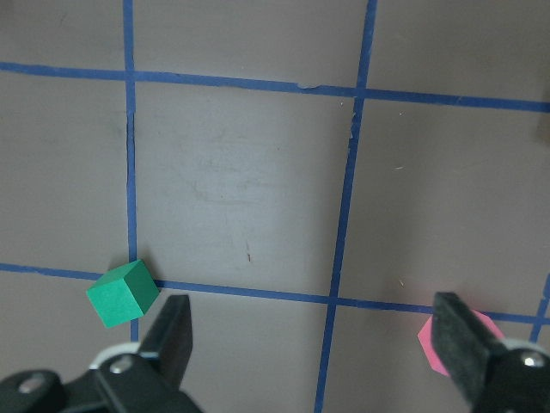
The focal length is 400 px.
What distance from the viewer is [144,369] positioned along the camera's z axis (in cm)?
10.0

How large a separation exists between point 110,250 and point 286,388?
0.278 m

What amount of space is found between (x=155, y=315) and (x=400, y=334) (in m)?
0.299

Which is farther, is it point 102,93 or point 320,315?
point 320,315

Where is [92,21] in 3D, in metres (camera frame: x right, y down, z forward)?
(-0.192, -0.185, 0.405)

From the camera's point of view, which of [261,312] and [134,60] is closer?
[134,60]

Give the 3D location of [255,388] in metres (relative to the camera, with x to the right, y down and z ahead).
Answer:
(-0.034, 0.235, 0.515)

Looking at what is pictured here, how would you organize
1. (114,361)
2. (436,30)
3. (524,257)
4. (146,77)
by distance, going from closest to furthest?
(114,361) → (436,30) → (146,77) → (524,257)

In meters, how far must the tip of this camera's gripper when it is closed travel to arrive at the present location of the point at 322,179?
0.286

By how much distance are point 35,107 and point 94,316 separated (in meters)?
0.255

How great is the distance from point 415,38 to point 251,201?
0.235m

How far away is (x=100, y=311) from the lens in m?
0.437

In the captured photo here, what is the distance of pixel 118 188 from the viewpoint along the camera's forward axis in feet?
1.483

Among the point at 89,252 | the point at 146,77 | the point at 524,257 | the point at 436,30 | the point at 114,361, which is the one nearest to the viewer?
the point at 114,361

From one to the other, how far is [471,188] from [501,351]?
356 mm

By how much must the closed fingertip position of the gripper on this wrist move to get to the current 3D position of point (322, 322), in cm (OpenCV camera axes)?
(3.7, 10.2, 32.3)

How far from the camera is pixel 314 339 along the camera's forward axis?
490mm

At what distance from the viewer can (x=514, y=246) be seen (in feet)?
1.450

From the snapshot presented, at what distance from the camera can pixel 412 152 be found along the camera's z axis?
16.60 inches

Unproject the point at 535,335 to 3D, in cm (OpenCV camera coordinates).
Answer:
(29.8, 15.3, 46.9)

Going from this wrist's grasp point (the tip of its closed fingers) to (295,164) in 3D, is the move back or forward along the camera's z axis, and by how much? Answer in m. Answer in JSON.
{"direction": "forward", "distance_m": 0.274}

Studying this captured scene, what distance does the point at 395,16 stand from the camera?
0.388 m

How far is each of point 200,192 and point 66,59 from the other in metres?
0.194

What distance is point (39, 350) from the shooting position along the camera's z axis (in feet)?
1.705

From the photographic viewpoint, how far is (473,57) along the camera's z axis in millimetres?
393

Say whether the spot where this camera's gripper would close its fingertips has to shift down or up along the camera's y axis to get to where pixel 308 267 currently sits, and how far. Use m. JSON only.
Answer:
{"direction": "down", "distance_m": 0.033}
